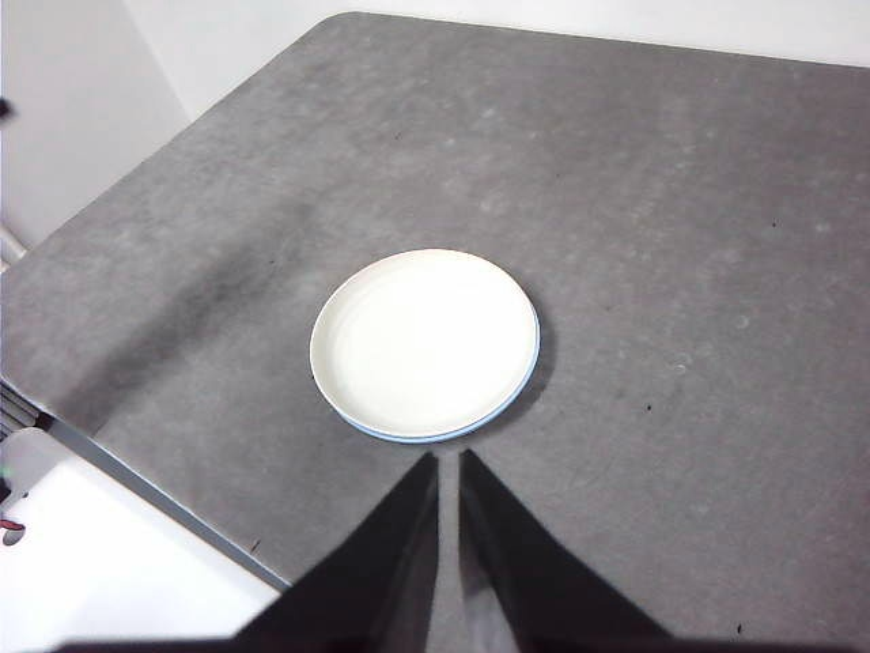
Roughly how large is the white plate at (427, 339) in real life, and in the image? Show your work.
True size ≈ 19.9 cm
Edges: (333, 406), (516, 284)
Apparent size = sqrt((516 - 333)^2 + (406 - 284)^2) = 220 px
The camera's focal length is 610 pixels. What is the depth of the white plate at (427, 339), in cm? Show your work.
Distance = focal length * true size / apparent size = 610 * 19.9 / 220 = 55.2 cm
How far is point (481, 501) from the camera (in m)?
0.10
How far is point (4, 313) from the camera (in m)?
0.71
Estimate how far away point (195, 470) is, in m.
0.54
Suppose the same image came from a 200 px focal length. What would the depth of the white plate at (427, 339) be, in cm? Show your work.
Distance = focal length * true size / apparent size = 200 * 19.9 / 220 = 18.1 cm
